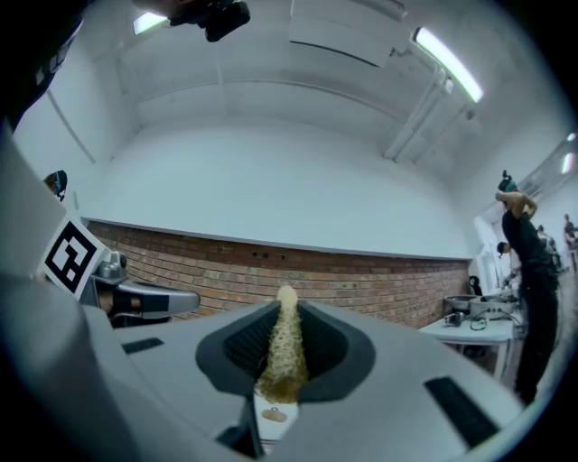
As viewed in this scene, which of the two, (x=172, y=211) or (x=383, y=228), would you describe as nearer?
(x=172, y=211)

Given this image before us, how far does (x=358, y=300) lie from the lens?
87.4 centimetres

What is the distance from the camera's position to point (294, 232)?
857 mm

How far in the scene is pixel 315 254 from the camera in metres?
0.969

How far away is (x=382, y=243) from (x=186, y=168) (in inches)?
68.25

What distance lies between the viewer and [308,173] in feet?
3.596

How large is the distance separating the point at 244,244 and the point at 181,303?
80.8 cm

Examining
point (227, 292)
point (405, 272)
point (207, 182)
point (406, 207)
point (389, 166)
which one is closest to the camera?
point (227, 292)

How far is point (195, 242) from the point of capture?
861mm

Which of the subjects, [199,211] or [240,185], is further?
[240,185]

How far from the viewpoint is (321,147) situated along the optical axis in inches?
51.44

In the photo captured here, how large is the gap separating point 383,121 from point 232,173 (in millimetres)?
2120

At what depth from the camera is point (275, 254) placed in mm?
924

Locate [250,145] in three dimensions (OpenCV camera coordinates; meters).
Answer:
(-0.381, -0.843, 1.154)

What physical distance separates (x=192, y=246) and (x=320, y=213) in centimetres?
93.8

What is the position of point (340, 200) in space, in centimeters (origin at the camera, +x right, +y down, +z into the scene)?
(40.2, -25.8, 102.9)

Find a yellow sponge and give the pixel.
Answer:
(286, 338)

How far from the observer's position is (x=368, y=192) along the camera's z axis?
1.136 metres
